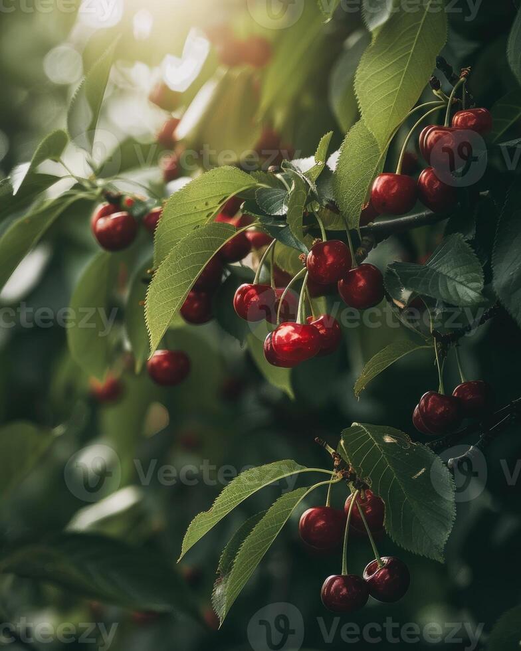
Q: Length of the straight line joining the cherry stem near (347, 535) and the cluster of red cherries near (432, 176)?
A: It's about 174 millimetres.
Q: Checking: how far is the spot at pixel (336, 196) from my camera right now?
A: The camera is 505 millimetres from the spot at pixel (336, 196).
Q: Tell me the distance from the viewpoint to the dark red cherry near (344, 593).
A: 503 millimetres, roughly.
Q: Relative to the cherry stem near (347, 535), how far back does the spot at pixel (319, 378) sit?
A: About 259 millimetres further away.
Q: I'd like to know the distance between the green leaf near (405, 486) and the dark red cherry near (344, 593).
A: Looks like 65 millimetres.
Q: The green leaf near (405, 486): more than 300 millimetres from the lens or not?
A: Yes.
